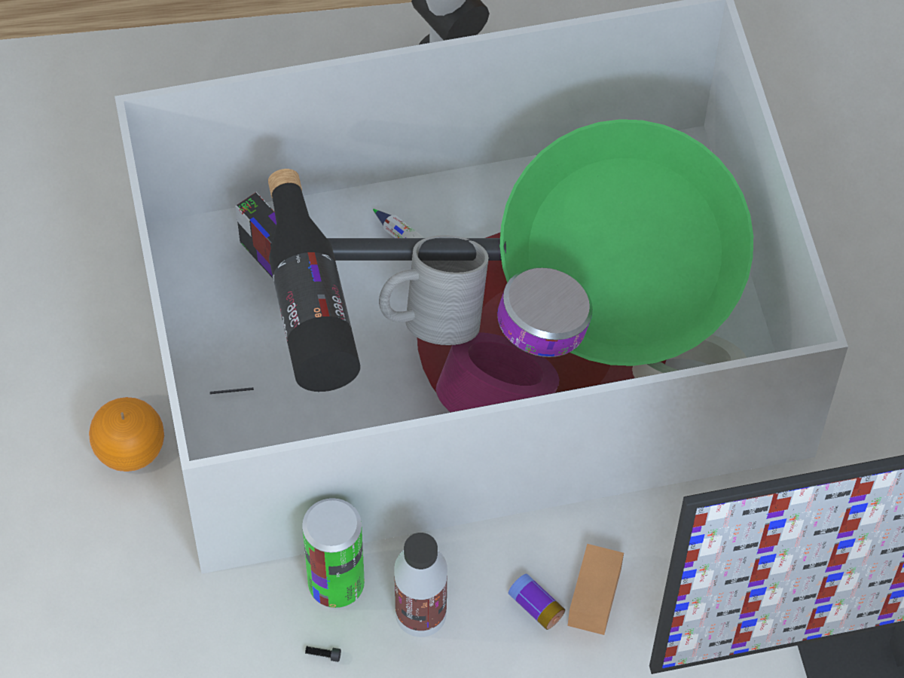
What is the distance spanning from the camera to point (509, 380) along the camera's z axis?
247.3cm

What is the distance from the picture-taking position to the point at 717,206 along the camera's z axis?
245.1cm

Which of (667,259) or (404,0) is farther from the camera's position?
(404,0)

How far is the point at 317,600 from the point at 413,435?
229 millimetres

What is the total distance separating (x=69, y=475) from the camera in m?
2.449

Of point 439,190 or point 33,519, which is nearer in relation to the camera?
point 33,519

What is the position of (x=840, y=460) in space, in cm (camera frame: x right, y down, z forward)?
(37.5, 11.8, 246.5)

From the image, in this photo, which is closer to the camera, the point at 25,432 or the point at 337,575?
the point at 337,575

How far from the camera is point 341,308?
2313 mm

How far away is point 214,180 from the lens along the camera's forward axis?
8.348 feet

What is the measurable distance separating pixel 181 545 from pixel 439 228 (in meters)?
0.428

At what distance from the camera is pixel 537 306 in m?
2.359

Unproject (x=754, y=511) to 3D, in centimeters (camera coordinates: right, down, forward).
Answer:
(23.0, 13.1, 194.4)

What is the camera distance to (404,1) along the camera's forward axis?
351.2cm

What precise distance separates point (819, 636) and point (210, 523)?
0.554 m

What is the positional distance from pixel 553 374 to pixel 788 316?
0.232 metres

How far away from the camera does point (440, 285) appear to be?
7.776 feet

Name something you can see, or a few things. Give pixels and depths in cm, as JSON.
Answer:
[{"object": "bolt", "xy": [325, 652], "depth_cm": 235.3}]
